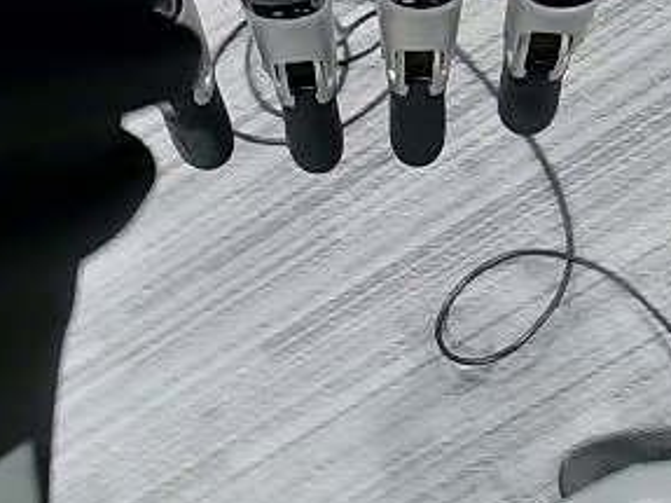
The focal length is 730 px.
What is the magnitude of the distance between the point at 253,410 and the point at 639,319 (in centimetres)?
34.0

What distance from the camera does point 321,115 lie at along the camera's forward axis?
0.212 metres

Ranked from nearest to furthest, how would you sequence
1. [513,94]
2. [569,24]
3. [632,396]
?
[569,24], [513,94], [632,396]

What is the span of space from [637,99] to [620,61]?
0.038 meters

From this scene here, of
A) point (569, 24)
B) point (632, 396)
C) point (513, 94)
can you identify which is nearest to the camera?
point (569, 24)

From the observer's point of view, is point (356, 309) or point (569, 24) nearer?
point (569, 24)

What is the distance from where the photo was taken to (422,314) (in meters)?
0.637

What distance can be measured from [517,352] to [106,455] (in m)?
0.387

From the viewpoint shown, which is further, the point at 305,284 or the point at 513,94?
the point at 305,284

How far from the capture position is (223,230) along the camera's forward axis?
0.715 metres

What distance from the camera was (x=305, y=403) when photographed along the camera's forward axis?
65.8cm

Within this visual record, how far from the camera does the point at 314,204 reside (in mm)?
689

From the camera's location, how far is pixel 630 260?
586 mm

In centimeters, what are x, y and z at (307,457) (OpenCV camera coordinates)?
(-2.2, 17.6, 65.0)

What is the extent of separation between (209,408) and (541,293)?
313mm

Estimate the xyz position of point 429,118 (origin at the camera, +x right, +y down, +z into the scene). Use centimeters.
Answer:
(2.4, -3.4, 18.4)

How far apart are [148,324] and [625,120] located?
1.549 ft

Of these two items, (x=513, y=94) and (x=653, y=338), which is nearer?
(x=513, y=94)

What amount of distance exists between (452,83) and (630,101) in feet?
0.517

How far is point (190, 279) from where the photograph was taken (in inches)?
28.19

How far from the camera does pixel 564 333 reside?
1.953 feet

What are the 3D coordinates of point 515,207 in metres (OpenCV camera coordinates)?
(0.157, -0.039, 0.628)

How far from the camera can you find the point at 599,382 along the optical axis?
58.0cm
